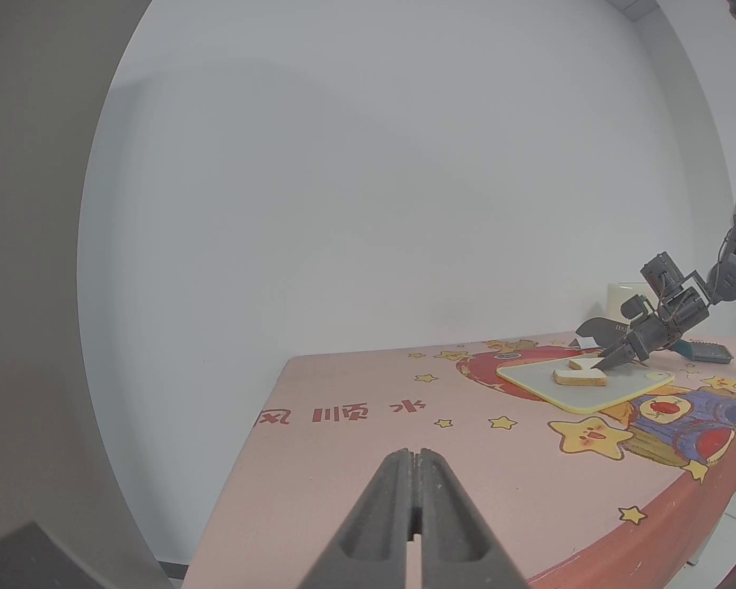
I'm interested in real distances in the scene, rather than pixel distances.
The estimated distance from point column 522, row 409 to point column 246, row 155 is 77 centimeters.
The estimated distance from point column 423, row 287 to point column 510, row 509 is 58 centimeters.
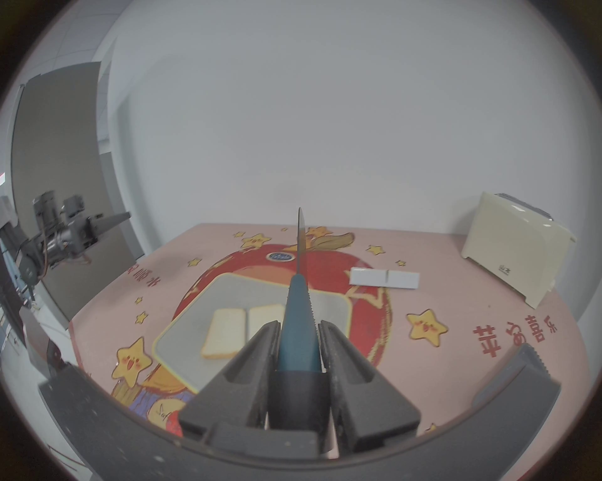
The estimated distance from point column 421, row 305 to point column 249, row 258 is 36 centimeters.
The estimated distance from point column 402, row 335 to point column 387, row 281 is 9 centimeters.
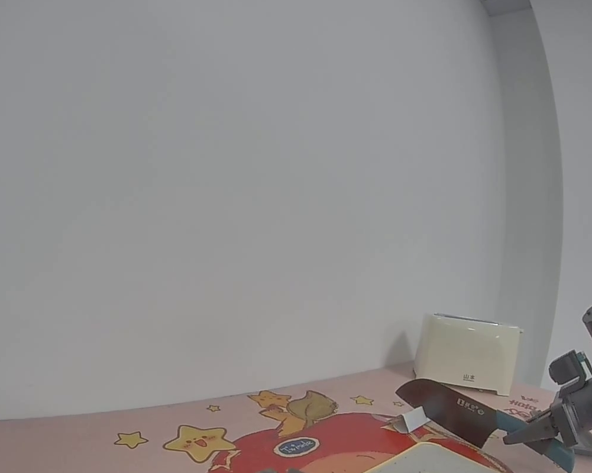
The estimated distance from point column 222, row 167 to point column 556, row 248 is 153 centimeters.
The estimated distance from point column 223, row 181 to point column 400, row 449 is 46 centimeters.
